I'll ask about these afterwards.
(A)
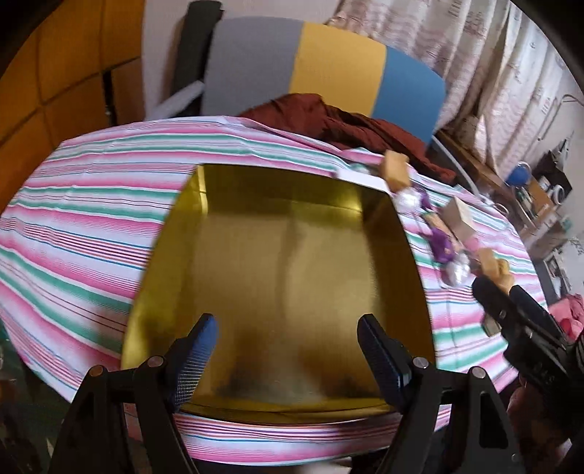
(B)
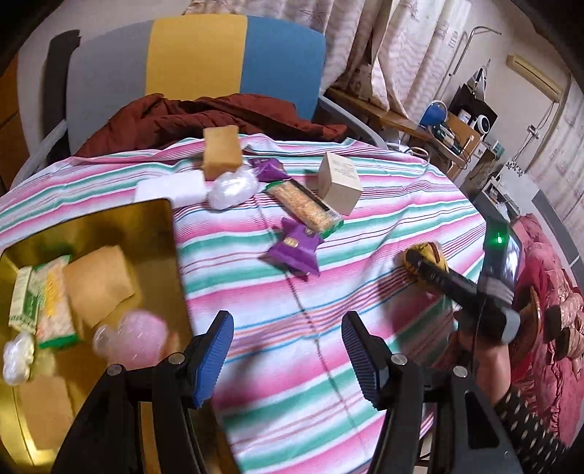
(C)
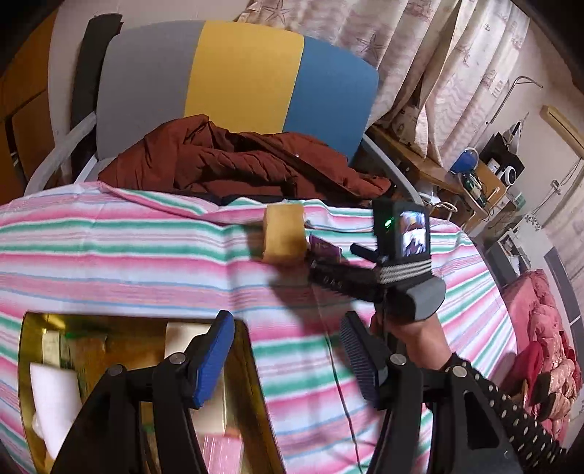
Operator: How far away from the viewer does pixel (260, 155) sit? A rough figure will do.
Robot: roughly 17 inches
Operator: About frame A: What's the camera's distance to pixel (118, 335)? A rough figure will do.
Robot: roughly 7 inches
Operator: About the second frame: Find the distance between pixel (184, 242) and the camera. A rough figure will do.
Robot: roughly 9 inches
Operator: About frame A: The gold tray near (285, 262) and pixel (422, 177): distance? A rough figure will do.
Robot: roughly 18 inches
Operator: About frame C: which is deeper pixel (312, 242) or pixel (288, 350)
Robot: pixel (312, 242)
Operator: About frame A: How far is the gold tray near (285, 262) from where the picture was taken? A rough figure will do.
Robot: roughly 10 inches
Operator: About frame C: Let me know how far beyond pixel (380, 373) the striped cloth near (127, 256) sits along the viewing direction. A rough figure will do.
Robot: roughly 7 inches
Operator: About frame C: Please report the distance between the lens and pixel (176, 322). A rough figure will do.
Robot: roughly 7 inches
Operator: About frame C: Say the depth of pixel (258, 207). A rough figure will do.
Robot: roughly 13 inches
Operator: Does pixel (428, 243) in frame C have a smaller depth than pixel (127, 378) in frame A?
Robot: no
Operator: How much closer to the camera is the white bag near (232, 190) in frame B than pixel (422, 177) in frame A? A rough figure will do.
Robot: 9 inches
